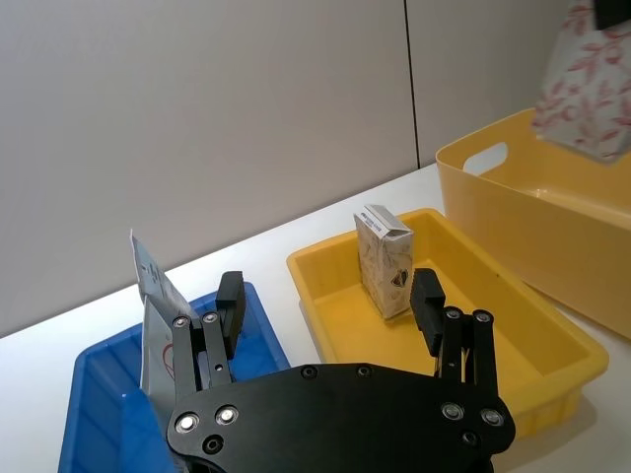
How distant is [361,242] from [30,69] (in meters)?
0.387

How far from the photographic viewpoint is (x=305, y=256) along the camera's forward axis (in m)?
0.422

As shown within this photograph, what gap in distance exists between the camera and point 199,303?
1.239 feet

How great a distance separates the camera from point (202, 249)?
1.927 ft

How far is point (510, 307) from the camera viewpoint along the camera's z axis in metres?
0.343

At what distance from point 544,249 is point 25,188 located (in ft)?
1.835

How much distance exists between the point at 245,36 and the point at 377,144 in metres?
0.269

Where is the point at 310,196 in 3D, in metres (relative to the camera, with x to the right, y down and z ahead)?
(-0.007, -0.067, 0.633)

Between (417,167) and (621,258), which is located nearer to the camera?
(621,258)

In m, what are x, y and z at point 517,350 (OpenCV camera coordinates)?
(0.181, 0.101, 0.344)

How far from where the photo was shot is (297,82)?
53.5cm

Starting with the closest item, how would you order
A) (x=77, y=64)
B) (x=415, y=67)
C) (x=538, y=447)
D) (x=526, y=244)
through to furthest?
(x=538, y=447), (x=526, y=244), (x=77, y=64), (x=415, y=67)

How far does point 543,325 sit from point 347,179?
1.326 feet

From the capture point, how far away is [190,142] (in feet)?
1.666

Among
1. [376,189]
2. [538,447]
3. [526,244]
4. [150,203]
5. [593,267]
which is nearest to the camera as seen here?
[538,447]

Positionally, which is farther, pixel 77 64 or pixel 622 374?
pixel 77 64

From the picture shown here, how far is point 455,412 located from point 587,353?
0.216m

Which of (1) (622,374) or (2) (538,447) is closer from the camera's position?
(2) (538,447)

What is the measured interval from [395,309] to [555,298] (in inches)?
6.08

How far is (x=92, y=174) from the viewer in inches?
18.54

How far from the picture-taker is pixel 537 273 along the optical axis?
378mm

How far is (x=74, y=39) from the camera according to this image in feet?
1.328

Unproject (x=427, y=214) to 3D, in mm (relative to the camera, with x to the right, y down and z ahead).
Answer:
(128, -26, 440)
